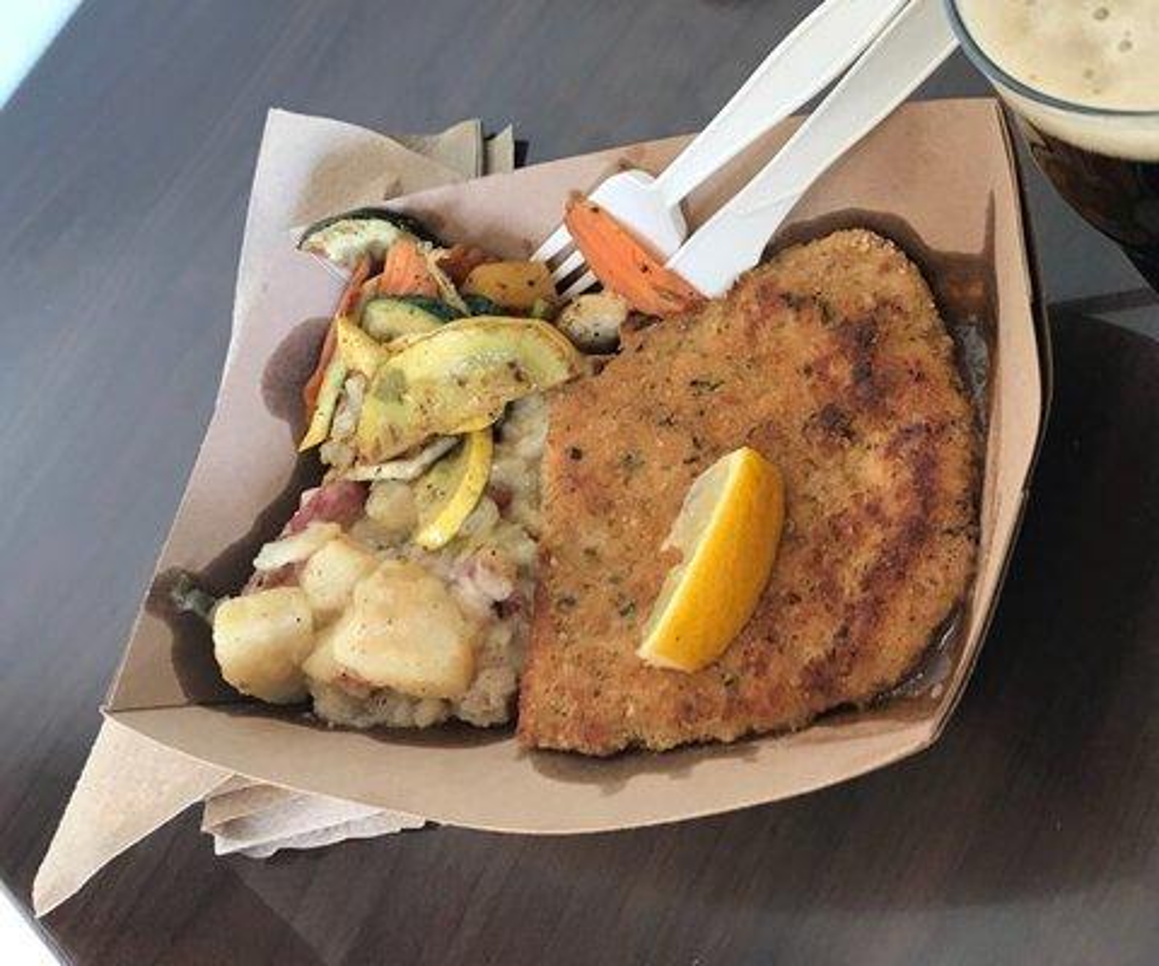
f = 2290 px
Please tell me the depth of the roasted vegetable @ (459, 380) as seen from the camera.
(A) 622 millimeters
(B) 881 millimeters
(A) 622 millimeters
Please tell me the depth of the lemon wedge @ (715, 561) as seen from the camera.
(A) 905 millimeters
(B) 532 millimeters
(B) 532 millimeters
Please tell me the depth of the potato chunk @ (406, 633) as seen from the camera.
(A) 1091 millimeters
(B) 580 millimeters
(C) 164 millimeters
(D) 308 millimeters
(B) 580 millimeters
